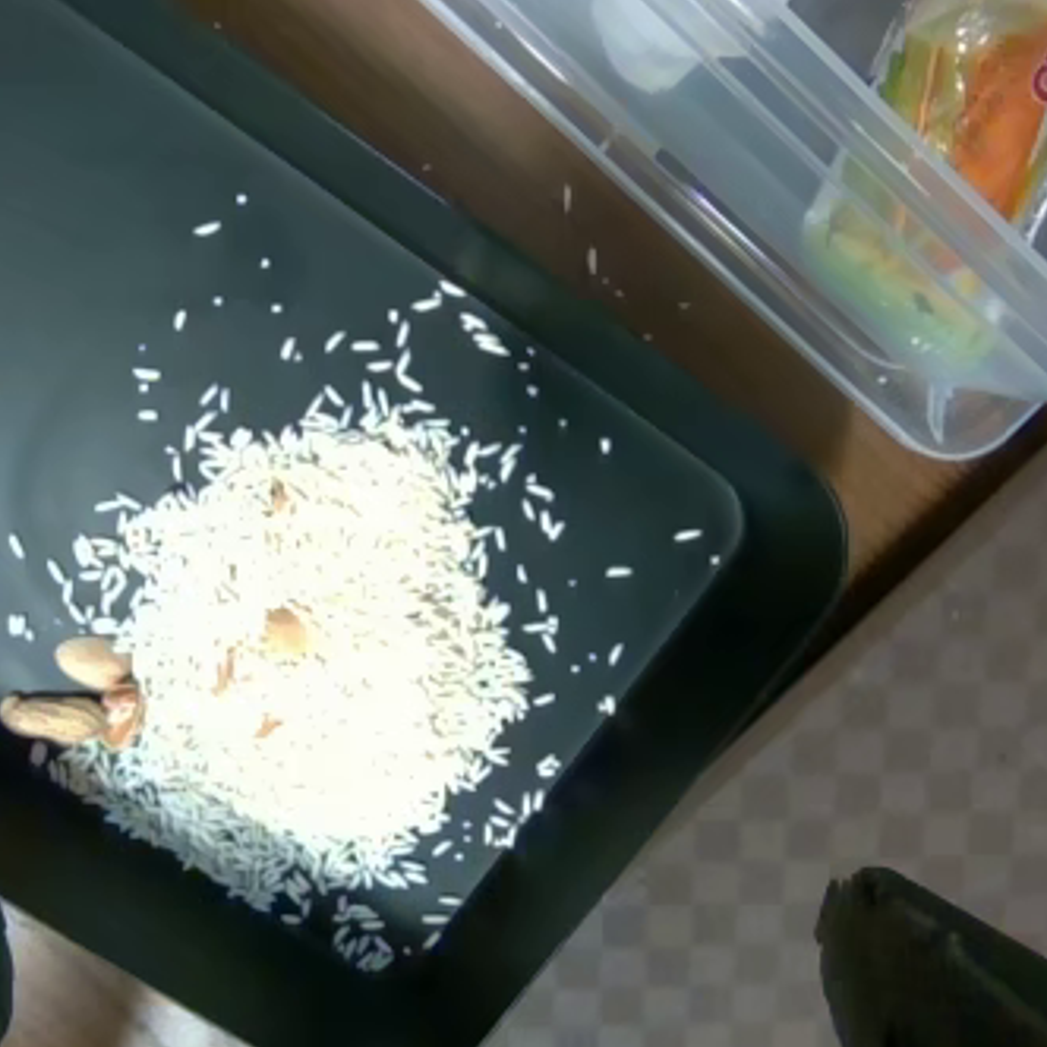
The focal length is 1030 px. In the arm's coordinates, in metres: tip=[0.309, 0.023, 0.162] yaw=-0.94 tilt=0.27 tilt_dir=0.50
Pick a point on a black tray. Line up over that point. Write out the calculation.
Black tray: pixel (17, 143)
Going straight down, the gripper lands at: (380, 577)
Gap right in the picture ≈ -0.086 m
Gap up in the picture ≈ 0.103 m
Picture right, in the arm's axes = (cos(yaw), sin(yaw)) = (cos(-0.94), sin(-0.94)) = (0.590, -0.808)
Picture up, in the arm's axes = (-sin(yaw), cos(yaw)) = (0.808, 0.590)
Move = gap right × picture right + gap up × picture up = -0.086 × (0.590, -0.808) + 0.103 × (0.808, 0.590) = (0.032, 0.130) m
Goal = tip + move = (0.309, 0.023) + (0.032, 0.130) = (0.341, 0.153) m
Length of the move = √(0.032² + 0.130²) = 0.134 m
Lined up already (within 0.02 m)? 0.134 ≥ 0.02, so no
